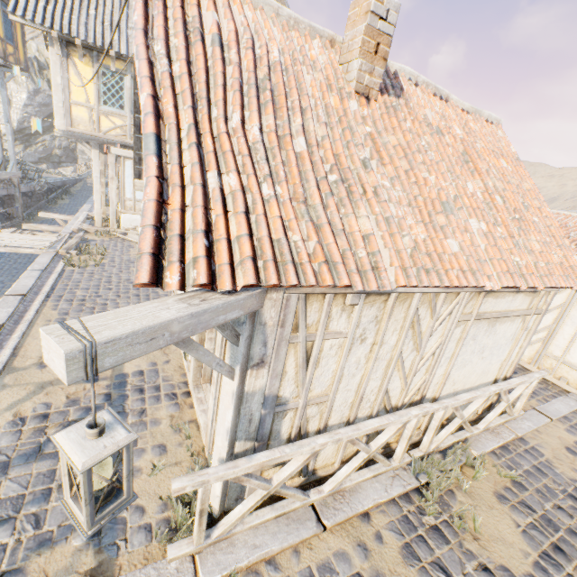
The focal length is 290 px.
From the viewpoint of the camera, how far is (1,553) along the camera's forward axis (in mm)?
2752

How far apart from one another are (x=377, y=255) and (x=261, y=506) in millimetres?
3343

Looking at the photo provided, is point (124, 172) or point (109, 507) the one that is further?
point (124, 172)

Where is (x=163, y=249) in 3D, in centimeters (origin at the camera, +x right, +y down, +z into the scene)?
(-90, -28, 208)

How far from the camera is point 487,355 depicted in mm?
4988

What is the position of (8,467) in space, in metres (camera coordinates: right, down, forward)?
(-3.35, 2.14, 3.45)

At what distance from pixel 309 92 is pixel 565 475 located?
7.39 metres

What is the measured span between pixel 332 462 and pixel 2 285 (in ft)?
57.1

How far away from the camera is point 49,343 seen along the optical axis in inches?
53.3

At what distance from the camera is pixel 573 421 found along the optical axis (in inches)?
254

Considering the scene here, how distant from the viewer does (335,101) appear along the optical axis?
391cm

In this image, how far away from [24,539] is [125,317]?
317 cm

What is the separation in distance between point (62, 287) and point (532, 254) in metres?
10.6

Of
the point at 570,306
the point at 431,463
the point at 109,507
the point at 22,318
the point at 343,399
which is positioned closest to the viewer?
the point at 109,507

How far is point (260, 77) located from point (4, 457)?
218 inches

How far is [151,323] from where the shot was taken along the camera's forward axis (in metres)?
1.61

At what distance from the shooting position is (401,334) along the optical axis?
361cm

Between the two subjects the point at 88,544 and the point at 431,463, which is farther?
the point at 431,463

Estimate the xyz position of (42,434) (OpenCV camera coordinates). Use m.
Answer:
(-3.33, 1.98, 3.91)

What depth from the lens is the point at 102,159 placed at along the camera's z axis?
47.4 ft

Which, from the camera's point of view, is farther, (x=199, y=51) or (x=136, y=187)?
(x=136, y=187)

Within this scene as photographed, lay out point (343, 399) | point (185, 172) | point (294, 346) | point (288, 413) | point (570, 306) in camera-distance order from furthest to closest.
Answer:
point (570, 306) > point (343, 399) > point (288, 413) > point (294, 346) > point (185, 172)

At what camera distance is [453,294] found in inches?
149
